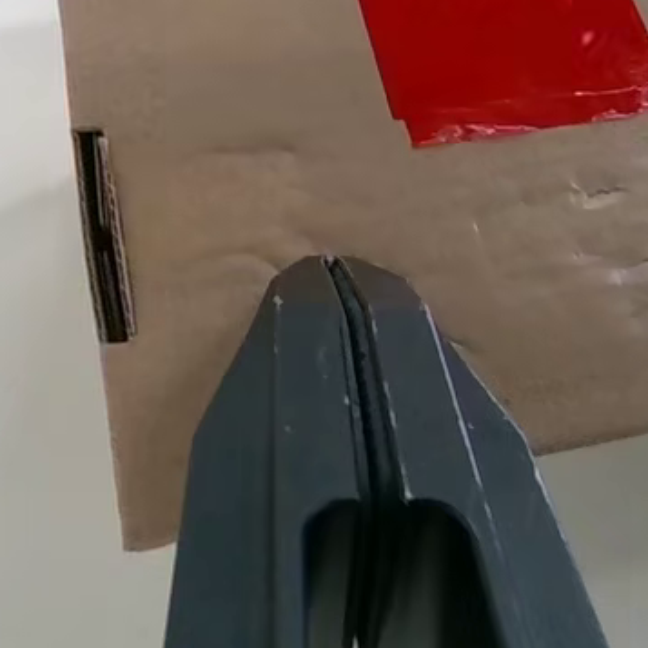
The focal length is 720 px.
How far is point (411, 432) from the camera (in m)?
0.062
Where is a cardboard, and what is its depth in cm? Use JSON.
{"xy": [461, 211], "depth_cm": 10.6}
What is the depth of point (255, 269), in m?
0.103
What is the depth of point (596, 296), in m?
0.100
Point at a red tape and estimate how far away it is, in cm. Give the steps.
Location: (500, 22)
Endpoints: (372, 50), (633, 4)
Size in the image = √((633 - 372)² + (50 - 4)²) = 265 px
Actual size ≈ 4.5 cm
Distance = focal length × actual size / size in the image = 720 × 4.5 / 265 = 12.2 cm
